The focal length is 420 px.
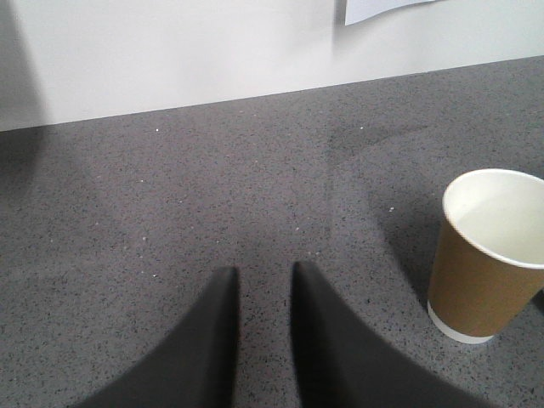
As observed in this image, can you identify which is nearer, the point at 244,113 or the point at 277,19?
the point at 277,19

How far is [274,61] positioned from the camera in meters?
0.626

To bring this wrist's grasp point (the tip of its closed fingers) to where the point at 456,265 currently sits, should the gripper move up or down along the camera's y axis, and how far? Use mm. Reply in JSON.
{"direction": "down", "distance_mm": 26}

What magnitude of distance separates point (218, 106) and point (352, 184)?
0.852ft

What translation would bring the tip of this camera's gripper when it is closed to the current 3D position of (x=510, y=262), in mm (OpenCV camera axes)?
(150, 16, 136)

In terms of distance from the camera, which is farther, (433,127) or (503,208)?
(433,127)

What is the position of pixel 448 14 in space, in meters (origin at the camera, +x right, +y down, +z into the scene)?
(0.270, -0.249, 0.614)

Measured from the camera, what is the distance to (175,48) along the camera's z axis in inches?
23.20

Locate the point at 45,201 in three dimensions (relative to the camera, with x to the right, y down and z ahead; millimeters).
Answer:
(-268, 19, 519)

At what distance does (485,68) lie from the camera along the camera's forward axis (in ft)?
2.199

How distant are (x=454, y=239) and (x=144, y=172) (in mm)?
389

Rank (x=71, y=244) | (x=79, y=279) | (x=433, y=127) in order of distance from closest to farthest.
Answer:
(x=79, y=279) < (x=71, y=244) < (x=433, y=127)

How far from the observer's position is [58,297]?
0.415m

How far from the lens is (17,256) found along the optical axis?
45.7cm

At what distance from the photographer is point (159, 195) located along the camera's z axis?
512mm

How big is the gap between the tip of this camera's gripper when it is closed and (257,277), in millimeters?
300

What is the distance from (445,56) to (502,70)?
92mm

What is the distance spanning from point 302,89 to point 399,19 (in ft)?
0.561

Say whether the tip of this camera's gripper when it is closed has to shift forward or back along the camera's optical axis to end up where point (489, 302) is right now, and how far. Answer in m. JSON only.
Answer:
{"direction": "forward", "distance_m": 0.176}

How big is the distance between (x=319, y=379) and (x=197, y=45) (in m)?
0.562

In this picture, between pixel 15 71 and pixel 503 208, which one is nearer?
pixel 503 208

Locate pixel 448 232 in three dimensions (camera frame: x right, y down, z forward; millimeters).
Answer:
(127, 32, 289)

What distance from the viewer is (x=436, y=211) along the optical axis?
1.509 ft

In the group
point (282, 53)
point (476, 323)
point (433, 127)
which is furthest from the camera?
point (282, 53)

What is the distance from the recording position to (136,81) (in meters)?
0.616

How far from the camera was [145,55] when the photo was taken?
0.591 meters

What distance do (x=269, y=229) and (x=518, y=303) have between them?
24.1 centimetres
